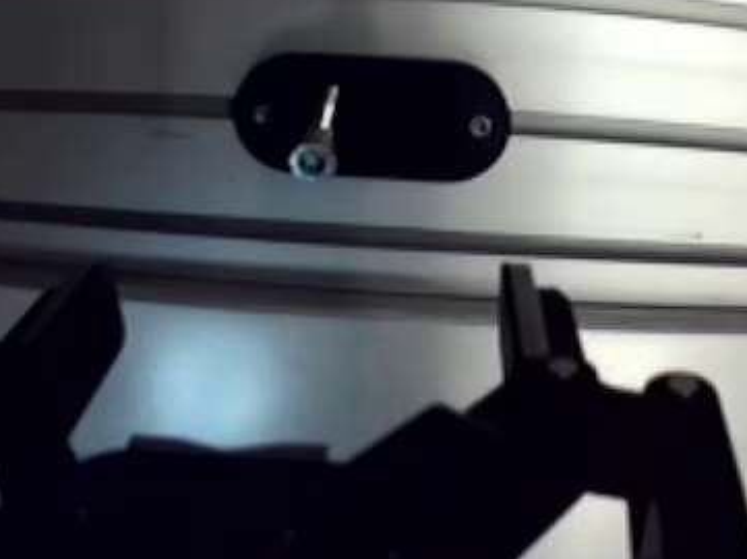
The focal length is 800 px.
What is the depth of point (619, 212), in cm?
31.5
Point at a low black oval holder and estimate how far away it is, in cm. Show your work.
Pixel: (419, 121)
Edges: (232, 112), (509, 122)
Span in the image = √((509 − 232)² + (122 − 112)²) = 277 px
Actual span ≈ 10.5 cm
Distance from the camera = focal length × actual span ÷ span in the image = 800 × 10.5 ÷ 277 = 30.3 cm
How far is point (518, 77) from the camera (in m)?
0.299
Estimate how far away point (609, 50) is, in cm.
29.6
